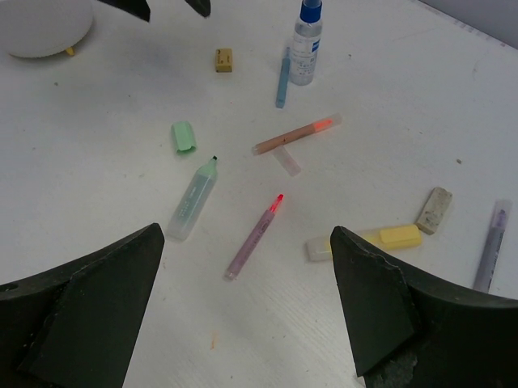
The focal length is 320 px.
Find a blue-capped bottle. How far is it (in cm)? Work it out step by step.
Location: (306, 41)
Endpoints: (292, 39), (319, 44)
Span in the image = √((319 − 292)² + (44 − 39)²) = 27 px
Real span ≈ 3.2 cm
Depth = focal length × real span / span in the image = 320 × 3.2 / 27 = 37.9 cm
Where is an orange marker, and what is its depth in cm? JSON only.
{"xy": [295, 136], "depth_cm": 38.3}
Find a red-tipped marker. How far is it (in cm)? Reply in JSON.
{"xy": [255, 237], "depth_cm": 32.8}
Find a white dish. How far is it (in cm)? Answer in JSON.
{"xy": [36, 28], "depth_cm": 39.1}
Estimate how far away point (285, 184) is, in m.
0.36
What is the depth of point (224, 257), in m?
0.33
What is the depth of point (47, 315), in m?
0.07
